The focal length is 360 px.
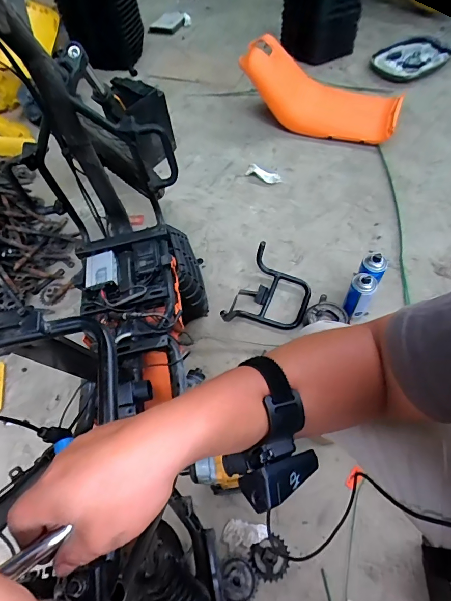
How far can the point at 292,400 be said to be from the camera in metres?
0.292

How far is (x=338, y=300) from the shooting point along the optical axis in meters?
1.057

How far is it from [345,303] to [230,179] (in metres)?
0.595

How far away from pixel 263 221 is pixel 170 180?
46.5 centimetres

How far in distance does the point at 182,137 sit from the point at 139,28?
0.532m

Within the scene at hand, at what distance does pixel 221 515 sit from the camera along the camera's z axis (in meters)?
0.805

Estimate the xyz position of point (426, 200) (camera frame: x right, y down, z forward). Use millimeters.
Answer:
(654, -327, 1162)

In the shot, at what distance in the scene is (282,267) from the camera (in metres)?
1.097

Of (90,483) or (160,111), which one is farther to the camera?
(160,111)

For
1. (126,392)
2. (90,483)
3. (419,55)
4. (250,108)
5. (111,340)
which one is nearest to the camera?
(90,483)

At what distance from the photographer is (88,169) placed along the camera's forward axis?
74.4cm

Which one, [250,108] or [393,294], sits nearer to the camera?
[393,294]

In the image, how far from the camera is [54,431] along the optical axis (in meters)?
0.545

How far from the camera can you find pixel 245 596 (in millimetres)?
715

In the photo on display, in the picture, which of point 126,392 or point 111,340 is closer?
point 111,340

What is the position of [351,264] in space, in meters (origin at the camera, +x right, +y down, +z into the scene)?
(0.383, -0.109, 1.084)

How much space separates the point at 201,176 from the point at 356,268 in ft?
2.018

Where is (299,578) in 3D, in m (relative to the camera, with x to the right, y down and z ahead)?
(0.153, 0.573, 0.736)

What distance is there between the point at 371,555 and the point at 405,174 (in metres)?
1.100

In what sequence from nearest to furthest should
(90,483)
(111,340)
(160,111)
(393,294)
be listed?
(90,483) → (111,340) → (393,294) → (160,111)

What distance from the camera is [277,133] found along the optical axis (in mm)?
1239

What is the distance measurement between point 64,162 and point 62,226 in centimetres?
54.1

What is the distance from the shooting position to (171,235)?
3.087 ft
